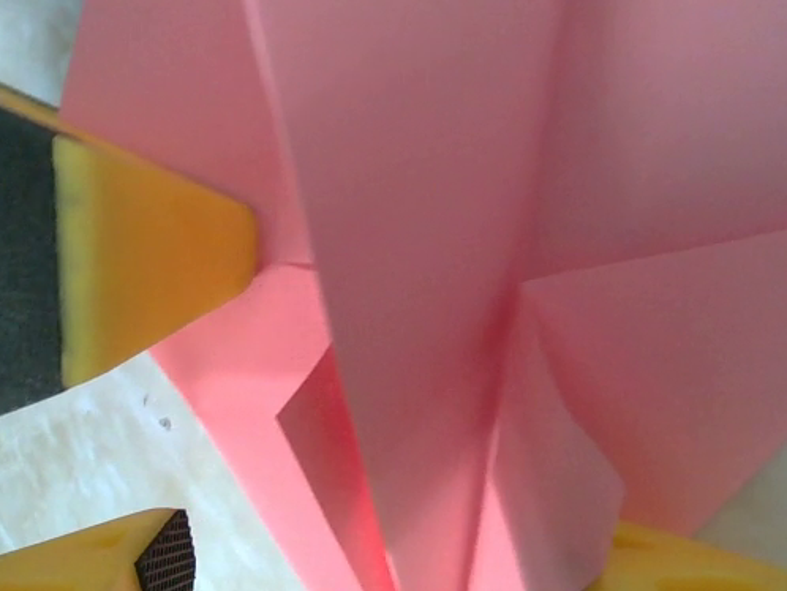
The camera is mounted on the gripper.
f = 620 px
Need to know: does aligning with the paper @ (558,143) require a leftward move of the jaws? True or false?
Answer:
false
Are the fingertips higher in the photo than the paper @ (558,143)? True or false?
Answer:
false
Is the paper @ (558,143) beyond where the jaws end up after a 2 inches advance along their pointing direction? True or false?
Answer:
false
